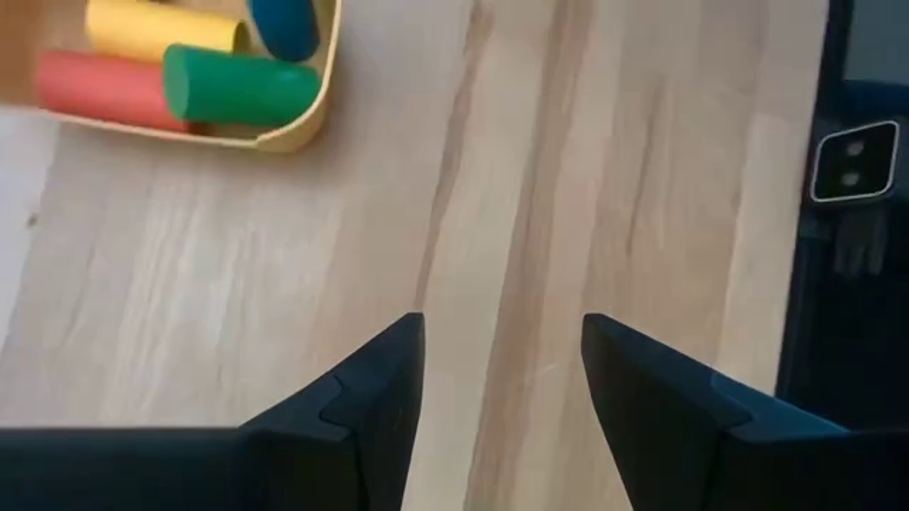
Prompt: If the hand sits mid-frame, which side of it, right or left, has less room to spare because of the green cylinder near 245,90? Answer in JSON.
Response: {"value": "left"}

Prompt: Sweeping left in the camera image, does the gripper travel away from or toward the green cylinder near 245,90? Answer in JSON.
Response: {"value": "toward"}

